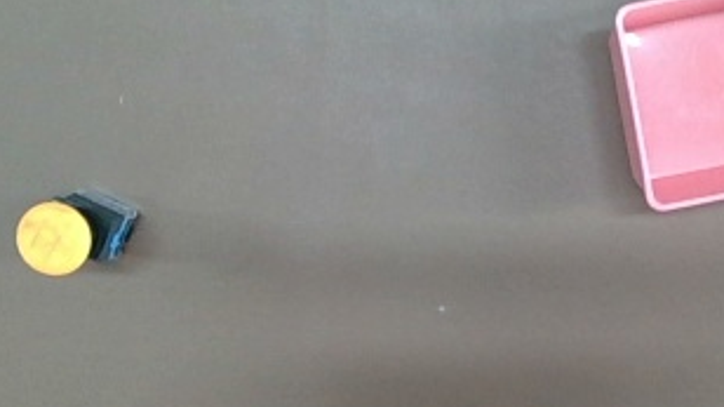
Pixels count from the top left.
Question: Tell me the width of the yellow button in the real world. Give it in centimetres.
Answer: 4

